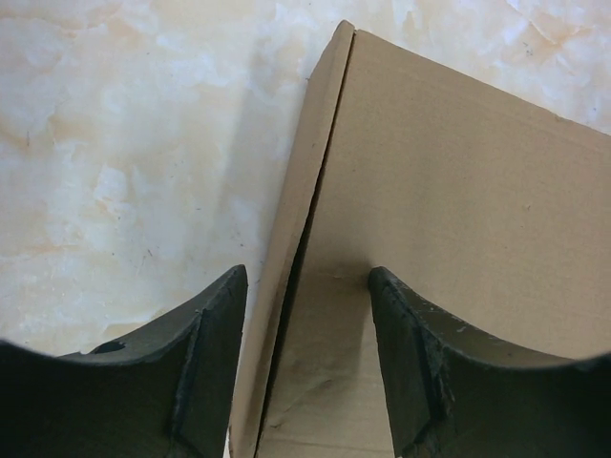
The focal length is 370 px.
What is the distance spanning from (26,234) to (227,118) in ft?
0.361

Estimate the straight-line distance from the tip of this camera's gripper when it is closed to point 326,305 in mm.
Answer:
13

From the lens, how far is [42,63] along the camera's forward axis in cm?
17.5

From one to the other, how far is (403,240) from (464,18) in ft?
0.569

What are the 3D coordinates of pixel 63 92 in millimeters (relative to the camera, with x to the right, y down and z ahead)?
(-118, -66, 176)

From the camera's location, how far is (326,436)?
0.470ft

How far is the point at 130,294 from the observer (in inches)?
7.19

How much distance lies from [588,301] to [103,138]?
9.74 inches

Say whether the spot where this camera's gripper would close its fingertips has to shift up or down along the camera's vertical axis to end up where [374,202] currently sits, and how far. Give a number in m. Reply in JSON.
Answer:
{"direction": "up", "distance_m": 0.030}

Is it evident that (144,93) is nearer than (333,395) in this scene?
No

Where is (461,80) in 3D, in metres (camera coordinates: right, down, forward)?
(0.066, -0.065, 0.161)

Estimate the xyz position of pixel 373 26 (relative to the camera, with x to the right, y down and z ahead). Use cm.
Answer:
(3.7, -12.0, 21.9)

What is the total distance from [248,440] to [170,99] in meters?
0.161

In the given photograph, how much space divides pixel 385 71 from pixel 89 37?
0.473 feet

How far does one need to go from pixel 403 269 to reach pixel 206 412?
9.1cm

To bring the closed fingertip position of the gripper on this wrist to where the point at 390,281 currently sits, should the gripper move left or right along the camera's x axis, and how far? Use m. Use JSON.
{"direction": "right", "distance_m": 0.027}

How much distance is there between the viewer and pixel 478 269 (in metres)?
0.161

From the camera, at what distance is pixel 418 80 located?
156 millimetres

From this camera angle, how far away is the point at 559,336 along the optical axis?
17.2 centimetres

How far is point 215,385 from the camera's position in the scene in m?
0.103

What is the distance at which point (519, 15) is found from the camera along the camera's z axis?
0.810ft

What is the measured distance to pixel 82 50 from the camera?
179 mm

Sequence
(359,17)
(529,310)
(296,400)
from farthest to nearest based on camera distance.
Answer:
(359,17)
(529,310)
(296,400)

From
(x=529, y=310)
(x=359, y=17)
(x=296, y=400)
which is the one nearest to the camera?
(x=296, y=400)

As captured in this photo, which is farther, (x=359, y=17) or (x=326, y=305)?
(x=359, y=17)

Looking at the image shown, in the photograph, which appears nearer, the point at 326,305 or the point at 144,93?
the point at 326,305

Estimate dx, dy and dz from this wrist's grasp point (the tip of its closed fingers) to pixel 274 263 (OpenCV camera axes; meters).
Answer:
(-0.016, -0.004, 0.012)
